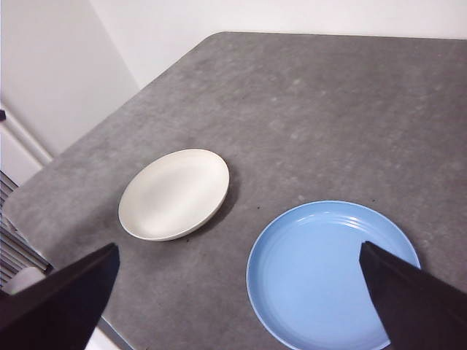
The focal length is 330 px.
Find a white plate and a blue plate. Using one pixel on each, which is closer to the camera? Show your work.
White plate: pixel (176, 192), depth ≈ 58.9 cm
Blue plate: pixel (332, 273), depth ≈ 40.4 cm
Compare the depths: 40.4 < 58.9
Closer to the camera: blue plate
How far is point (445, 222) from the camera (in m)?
0.413
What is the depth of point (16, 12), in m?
1.105
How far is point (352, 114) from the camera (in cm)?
59.8
